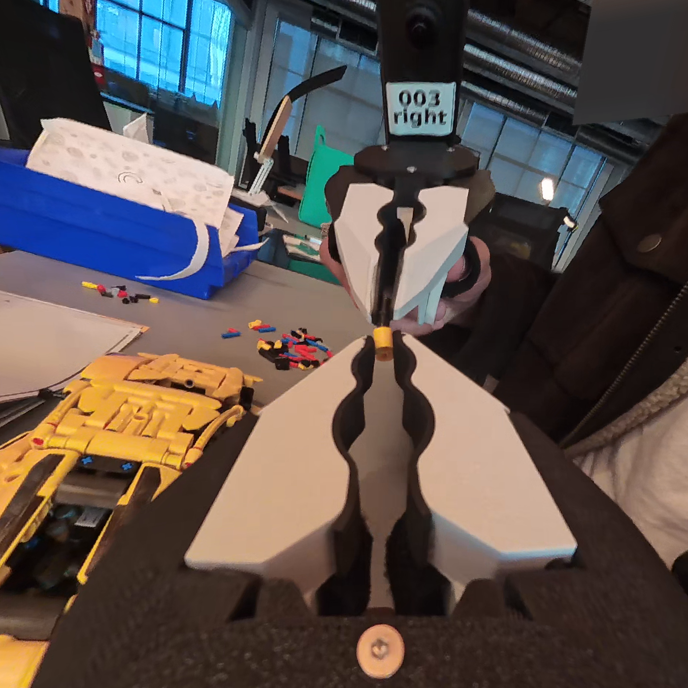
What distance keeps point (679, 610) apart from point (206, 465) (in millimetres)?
85

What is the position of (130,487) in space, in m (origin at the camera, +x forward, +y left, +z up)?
(0.181, 0.092, -0.064)

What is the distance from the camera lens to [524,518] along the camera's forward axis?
0.213 feet

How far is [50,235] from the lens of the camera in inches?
21.35

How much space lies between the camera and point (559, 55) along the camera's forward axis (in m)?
4.59

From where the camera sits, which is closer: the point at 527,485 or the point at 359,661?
the point at 359,661

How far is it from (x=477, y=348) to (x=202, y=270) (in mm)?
372

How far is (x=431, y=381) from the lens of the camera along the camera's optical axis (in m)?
0.10

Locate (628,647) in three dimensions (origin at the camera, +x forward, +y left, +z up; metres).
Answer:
(0.046, -0.038, -0.041)

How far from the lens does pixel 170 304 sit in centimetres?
52.6

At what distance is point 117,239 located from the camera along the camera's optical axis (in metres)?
0.54

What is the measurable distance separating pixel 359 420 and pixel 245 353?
1.212 ft

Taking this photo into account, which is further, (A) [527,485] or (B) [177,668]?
(A) [527,485]

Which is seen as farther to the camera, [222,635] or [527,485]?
[527,485]

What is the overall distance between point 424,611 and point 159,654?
20.5 centimetres

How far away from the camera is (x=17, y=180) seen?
1.687 feet

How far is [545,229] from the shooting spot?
1.21 m

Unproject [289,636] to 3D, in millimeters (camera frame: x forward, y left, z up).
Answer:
(49, 7, -38)

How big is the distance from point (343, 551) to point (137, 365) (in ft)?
0.90

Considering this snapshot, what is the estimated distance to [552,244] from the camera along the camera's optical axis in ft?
3.92

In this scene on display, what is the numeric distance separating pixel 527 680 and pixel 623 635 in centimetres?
1.8
